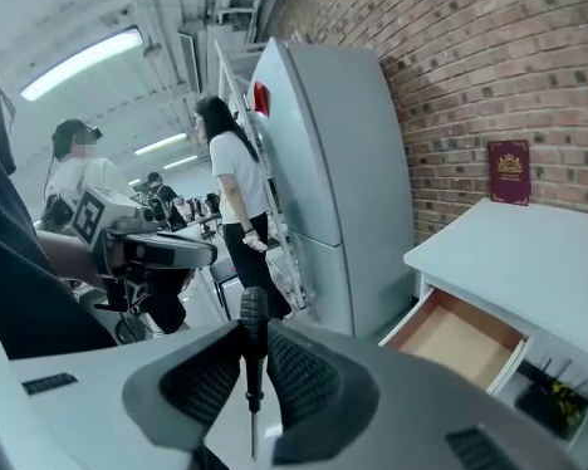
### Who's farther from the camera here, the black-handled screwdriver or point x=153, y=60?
Point x=153, y=60.

